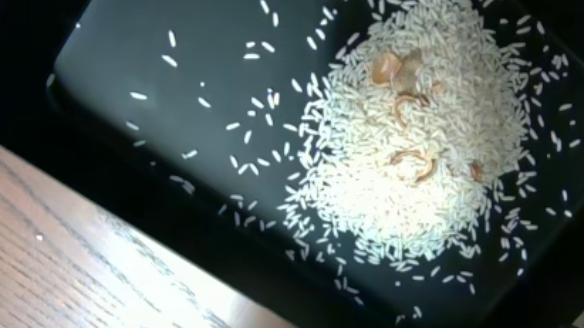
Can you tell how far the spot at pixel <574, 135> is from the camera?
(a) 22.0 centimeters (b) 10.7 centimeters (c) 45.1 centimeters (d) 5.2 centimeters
a
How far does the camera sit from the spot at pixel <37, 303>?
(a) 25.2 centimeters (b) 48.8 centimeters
a
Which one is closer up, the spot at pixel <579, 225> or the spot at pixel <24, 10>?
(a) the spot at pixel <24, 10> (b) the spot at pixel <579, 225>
a
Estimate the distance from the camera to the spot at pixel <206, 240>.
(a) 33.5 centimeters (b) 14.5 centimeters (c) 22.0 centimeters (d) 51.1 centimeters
c
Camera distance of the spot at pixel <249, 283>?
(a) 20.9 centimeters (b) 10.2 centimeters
a
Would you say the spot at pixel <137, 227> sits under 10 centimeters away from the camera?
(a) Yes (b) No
b
